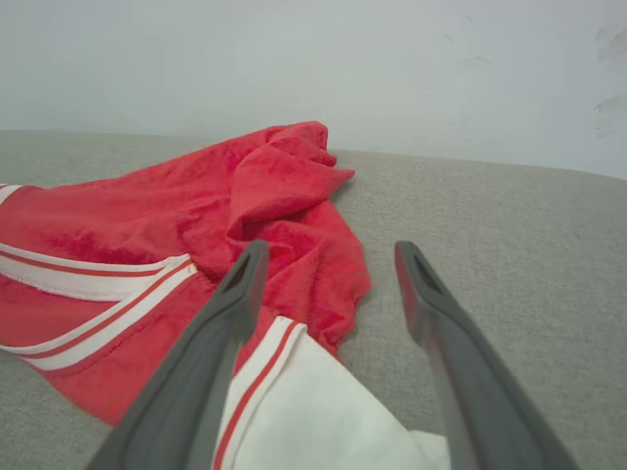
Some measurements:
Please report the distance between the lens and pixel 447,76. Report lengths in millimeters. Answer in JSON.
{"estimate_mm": 479}
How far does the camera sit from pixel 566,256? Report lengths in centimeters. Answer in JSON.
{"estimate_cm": 24}
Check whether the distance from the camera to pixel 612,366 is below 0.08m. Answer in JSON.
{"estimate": false}
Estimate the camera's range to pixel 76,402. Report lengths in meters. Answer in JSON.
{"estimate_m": 0.17}
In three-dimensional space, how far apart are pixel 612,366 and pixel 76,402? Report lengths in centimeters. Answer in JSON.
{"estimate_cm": 31}
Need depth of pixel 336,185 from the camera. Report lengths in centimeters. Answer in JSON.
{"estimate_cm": 30}
